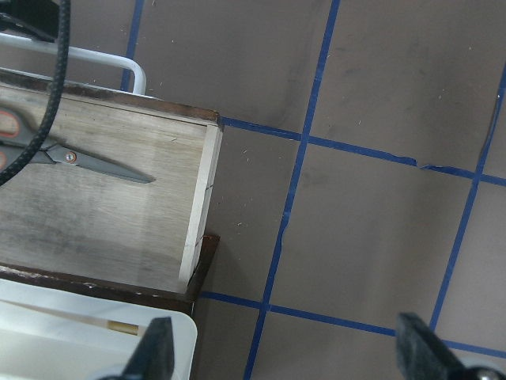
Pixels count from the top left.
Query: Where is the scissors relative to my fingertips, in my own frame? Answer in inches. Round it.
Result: 10 inches to the left, 4 inches up and 8 inches forward
